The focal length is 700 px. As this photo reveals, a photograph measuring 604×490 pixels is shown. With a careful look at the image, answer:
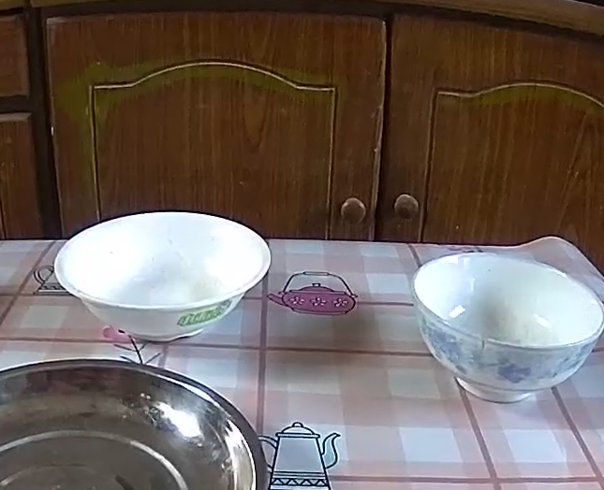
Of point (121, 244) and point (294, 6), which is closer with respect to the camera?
point (121, 244)

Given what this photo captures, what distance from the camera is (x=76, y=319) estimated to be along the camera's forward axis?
19.81 inches

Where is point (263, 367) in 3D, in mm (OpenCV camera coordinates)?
(-25, 81, 460)

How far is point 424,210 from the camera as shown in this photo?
79.8 centimetres

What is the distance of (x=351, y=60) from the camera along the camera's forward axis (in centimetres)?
73.7

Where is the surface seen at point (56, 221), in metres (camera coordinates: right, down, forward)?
(-0.294, -0.037, 0.817)

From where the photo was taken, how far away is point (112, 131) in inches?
30.22

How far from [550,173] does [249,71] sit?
35.3 centimetres

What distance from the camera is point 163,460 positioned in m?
0.358

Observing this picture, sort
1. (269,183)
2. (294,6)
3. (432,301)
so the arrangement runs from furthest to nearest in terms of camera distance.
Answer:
1. (269,183)
2. (294,6)
3. (432,301)

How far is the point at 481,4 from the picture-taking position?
70.5 centimetres

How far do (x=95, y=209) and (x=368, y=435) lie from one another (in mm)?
517

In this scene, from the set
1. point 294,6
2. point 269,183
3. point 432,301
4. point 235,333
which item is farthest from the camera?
point 269,183

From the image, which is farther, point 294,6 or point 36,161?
point 36,161

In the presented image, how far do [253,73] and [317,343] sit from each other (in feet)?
1.204

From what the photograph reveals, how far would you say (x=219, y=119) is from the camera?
30.09 inches

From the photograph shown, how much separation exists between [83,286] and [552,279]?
32.8 centimetres

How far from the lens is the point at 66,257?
1.595ft

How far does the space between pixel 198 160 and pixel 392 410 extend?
442 millimetres

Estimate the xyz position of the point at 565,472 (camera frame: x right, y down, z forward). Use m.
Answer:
(0.156, 0.124, 0.371)

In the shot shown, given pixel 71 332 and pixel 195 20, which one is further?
pixel 195 20

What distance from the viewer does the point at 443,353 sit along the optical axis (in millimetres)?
418

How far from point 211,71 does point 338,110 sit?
5.60 inches
